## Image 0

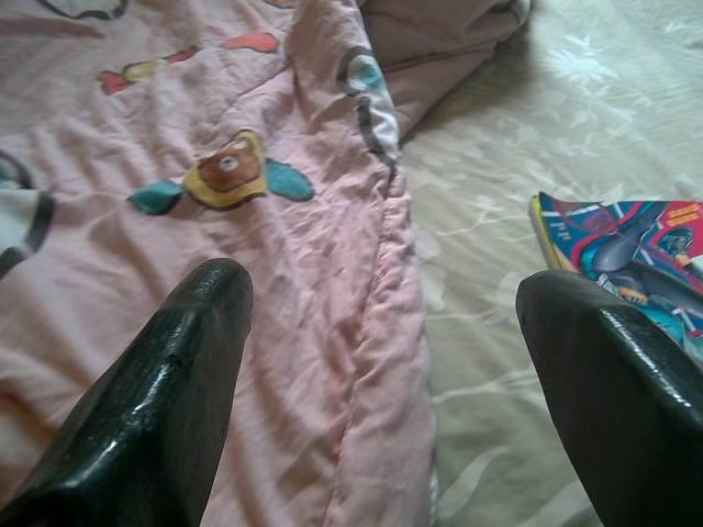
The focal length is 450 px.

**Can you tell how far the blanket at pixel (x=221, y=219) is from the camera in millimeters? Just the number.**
279

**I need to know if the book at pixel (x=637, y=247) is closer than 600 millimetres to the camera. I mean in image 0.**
Yes.

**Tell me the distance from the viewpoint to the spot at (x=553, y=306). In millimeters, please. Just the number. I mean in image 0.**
85

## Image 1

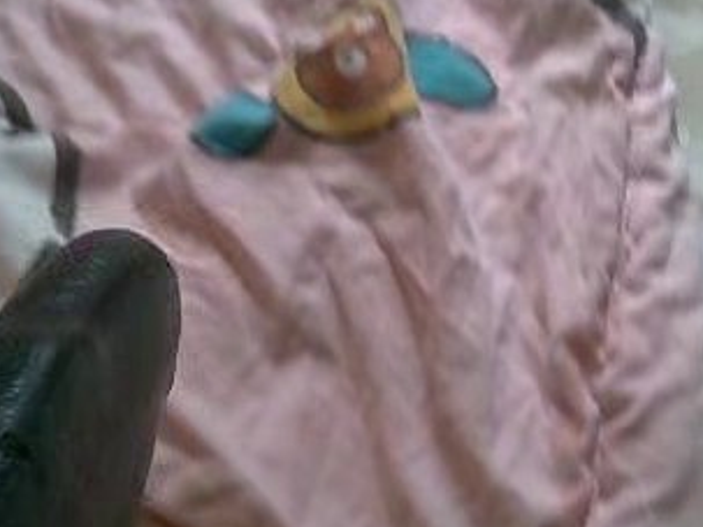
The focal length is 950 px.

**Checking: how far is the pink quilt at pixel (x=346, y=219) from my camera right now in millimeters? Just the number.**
336

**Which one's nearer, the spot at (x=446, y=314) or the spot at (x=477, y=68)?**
spot at (x=446, y=314)

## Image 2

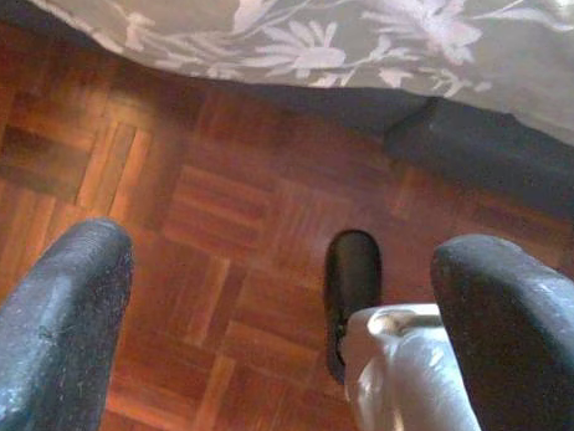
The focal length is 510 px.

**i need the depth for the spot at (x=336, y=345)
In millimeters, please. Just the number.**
605

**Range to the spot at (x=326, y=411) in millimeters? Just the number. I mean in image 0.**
222

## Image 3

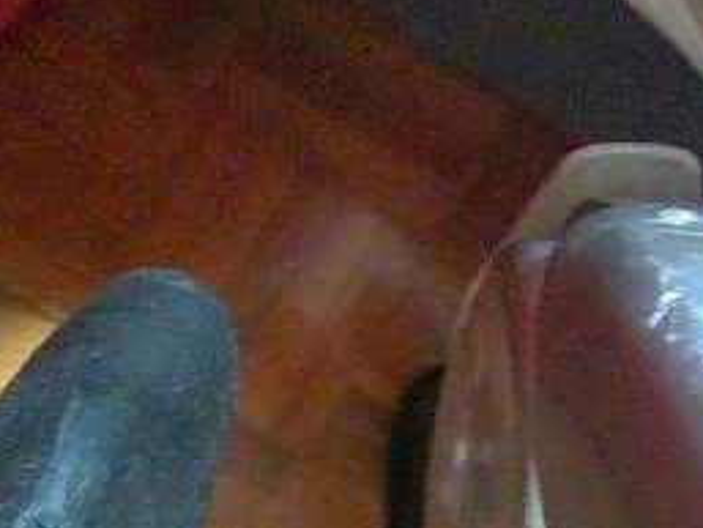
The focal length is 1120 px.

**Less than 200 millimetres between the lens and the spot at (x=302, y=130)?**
No.

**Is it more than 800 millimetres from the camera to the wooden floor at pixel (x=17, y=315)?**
No.

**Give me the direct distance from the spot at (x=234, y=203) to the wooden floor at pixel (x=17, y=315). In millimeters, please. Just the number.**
123

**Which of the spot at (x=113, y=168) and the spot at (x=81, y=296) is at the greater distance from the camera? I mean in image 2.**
spot at (x=113, y=168)

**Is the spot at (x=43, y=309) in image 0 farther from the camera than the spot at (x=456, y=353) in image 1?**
No.

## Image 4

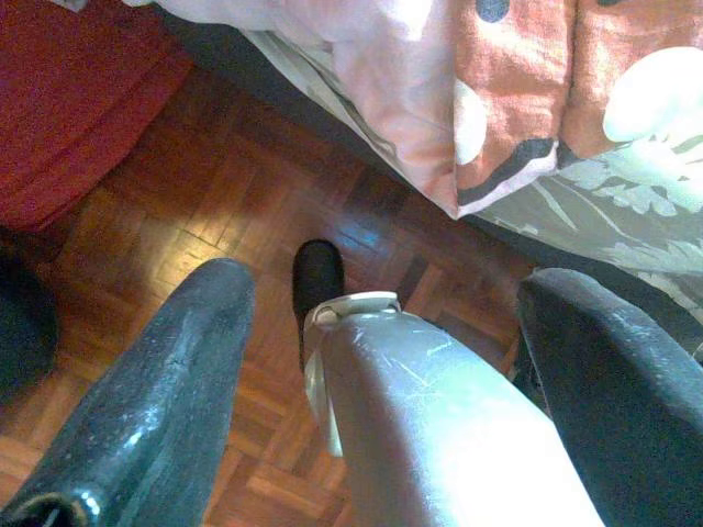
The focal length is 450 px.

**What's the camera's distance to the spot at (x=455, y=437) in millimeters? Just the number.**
126

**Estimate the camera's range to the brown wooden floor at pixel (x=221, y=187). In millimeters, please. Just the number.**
609

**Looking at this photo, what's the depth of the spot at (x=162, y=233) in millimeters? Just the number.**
609

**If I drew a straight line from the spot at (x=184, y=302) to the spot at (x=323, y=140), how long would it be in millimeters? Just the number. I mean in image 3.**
506

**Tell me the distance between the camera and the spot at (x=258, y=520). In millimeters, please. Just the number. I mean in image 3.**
576

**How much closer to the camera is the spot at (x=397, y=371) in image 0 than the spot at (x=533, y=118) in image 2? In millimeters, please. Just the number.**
128

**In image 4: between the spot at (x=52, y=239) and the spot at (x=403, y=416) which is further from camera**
spot at (x=52, y=239)

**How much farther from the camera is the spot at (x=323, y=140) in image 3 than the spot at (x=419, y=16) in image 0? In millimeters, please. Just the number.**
151

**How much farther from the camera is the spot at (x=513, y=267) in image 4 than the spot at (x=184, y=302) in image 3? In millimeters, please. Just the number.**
567

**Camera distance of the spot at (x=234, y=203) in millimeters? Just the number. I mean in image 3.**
587

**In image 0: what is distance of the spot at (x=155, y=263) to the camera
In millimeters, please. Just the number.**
255

